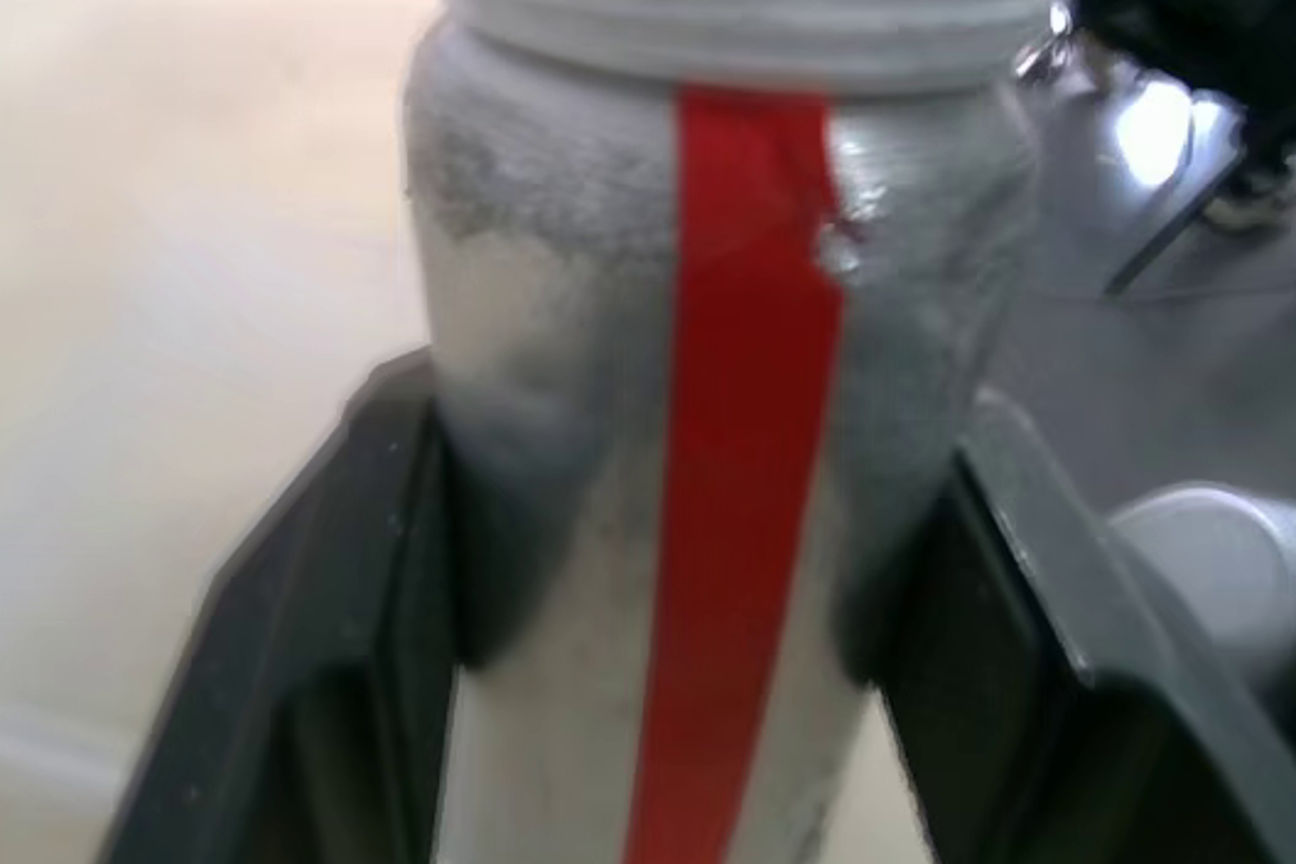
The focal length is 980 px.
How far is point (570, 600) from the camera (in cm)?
6.9
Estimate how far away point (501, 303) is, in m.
0.06
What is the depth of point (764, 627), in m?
0.07
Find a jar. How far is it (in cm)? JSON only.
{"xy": [722, 160], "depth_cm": 5.7}
